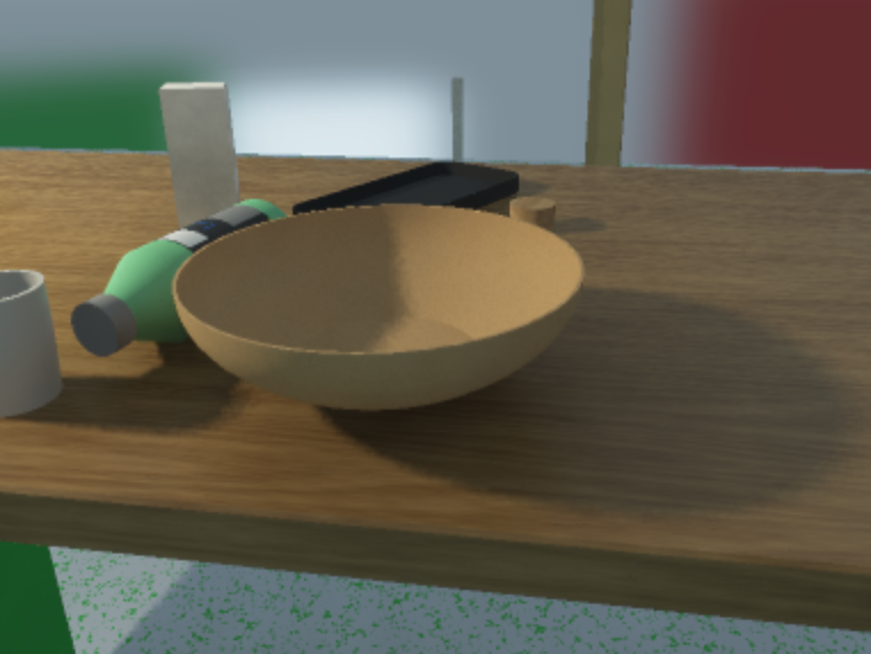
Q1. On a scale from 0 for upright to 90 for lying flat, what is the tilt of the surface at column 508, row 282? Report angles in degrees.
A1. Approx. 47°

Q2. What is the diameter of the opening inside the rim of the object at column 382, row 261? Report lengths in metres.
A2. Approx. 0.198 metres

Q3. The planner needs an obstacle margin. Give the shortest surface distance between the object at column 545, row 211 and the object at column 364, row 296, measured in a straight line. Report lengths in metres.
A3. Approx. 0.140 metres

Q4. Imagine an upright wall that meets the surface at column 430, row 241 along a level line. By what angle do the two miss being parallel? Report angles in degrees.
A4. Approx. 32°

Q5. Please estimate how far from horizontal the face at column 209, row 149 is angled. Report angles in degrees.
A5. Approx. 90°

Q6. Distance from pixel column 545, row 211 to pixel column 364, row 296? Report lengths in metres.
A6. Approx. 0.201 metres

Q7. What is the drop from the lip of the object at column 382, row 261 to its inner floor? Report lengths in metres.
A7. Approx. 0.054 metres

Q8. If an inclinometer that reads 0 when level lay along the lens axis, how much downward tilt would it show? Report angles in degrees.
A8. Approx. 26°

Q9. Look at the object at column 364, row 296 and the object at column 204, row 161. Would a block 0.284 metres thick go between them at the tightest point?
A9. No

